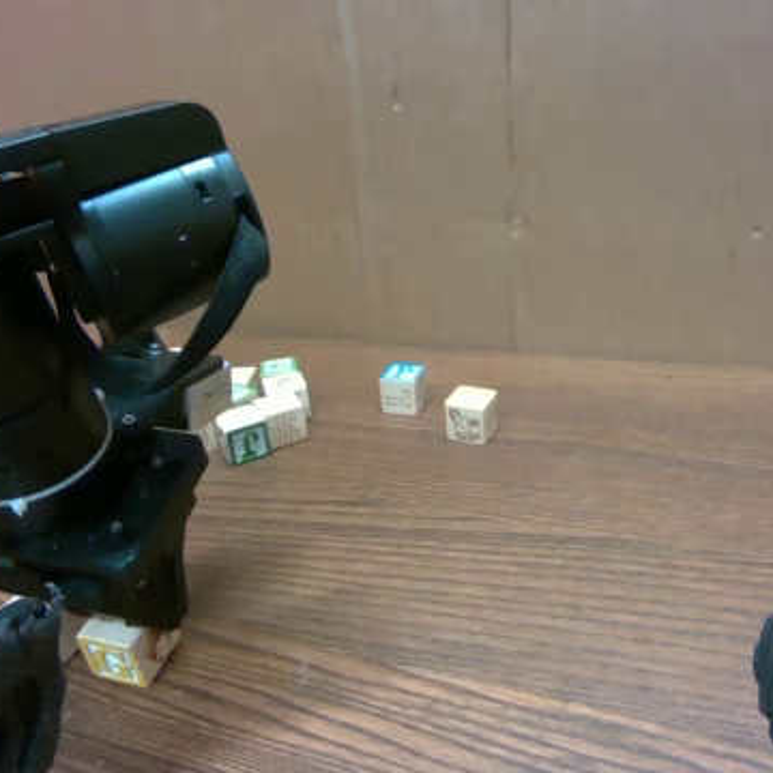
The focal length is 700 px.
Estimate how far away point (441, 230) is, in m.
0.628
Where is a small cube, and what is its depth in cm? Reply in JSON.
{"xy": [471, 404], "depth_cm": 49.2}
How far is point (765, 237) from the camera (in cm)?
53.6
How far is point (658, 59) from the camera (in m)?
0.512
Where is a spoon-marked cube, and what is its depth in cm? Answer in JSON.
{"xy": [123, 647], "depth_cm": 31.2}
